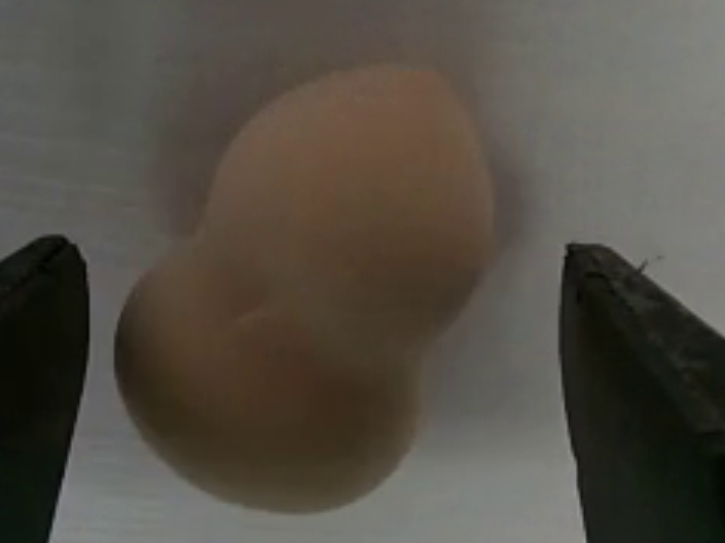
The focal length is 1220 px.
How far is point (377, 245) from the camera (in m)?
0.135
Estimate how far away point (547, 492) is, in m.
0.202
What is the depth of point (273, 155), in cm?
13.8
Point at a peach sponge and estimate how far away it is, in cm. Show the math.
Position in the image: (310, 297)
Opposite edges: (214, 495), (405, 67)
Size in the image = sqrt((405 - 214)^2 + (495 - 67)^2) = 469 px
Physical size ≈ 5.6 cm
Depth = focal length * physical size / size in the image = 1220 * 5.6 / 469 = 14.6 cm
